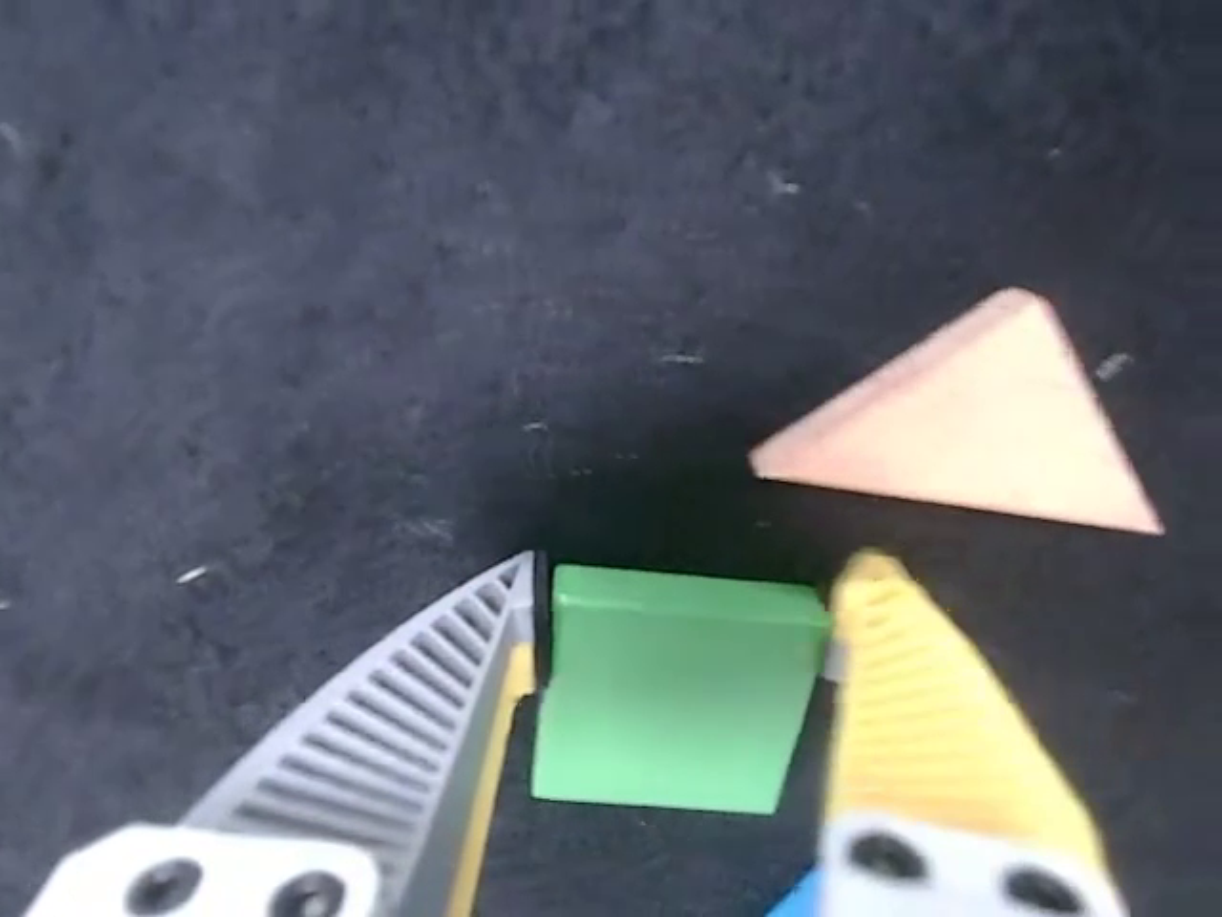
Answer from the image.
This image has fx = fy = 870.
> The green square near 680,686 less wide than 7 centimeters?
Yes.
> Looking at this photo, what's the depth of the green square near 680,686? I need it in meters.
0.107 meters.
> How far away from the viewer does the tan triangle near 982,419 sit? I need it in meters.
0.102 meters.
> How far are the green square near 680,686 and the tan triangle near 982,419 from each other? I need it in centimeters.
4.8 centimeters.
